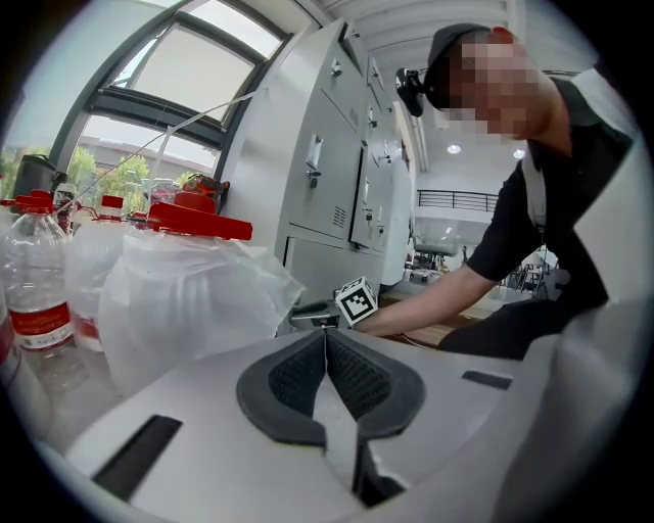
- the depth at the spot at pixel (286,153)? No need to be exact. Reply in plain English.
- Maybe 0.33 m.
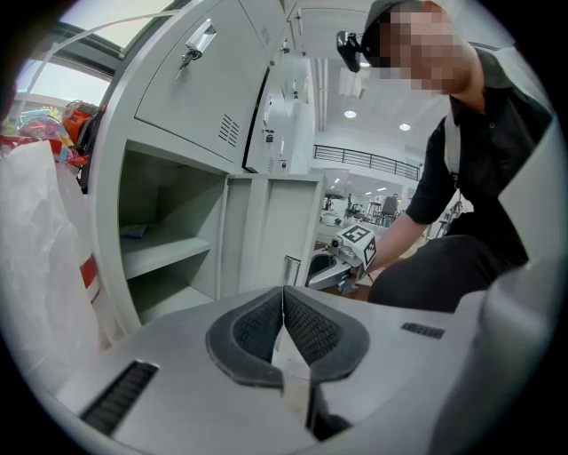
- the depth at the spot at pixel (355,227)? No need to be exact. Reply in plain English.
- Maybe 0.31 m.
